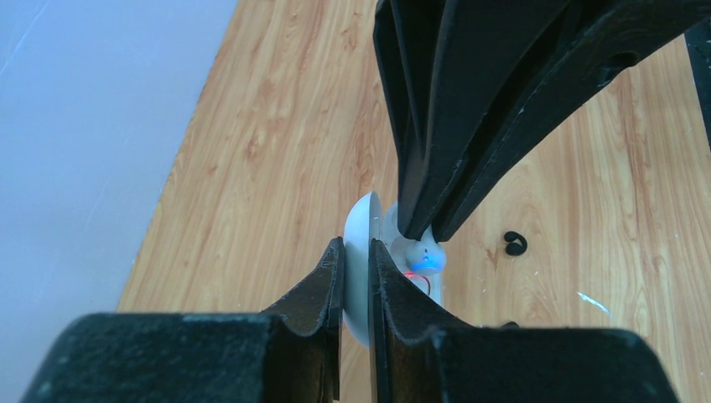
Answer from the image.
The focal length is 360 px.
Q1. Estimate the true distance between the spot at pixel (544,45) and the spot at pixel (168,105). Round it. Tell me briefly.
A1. Around 25 inches.

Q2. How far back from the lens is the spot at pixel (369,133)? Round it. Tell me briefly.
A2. The spot at pixel (369,133) sits about 20 inches away.

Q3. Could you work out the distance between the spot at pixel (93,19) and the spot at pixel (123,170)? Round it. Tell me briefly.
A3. Straight line: 8 inches.

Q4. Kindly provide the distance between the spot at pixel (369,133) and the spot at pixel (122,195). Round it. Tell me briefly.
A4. roughly 14 inches

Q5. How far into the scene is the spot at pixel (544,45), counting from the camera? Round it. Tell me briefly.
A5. Around 3 inches.

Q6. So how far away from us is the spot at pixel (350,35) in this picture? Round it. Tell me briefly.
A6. Close to 23 inches.

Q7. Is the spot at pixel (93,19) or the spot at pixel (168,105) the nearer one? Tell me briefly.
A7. Closer: the spot at pixel (93,19)

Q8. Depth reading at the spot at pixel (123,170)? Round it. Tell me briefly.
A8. Somewhere near 20 inches.

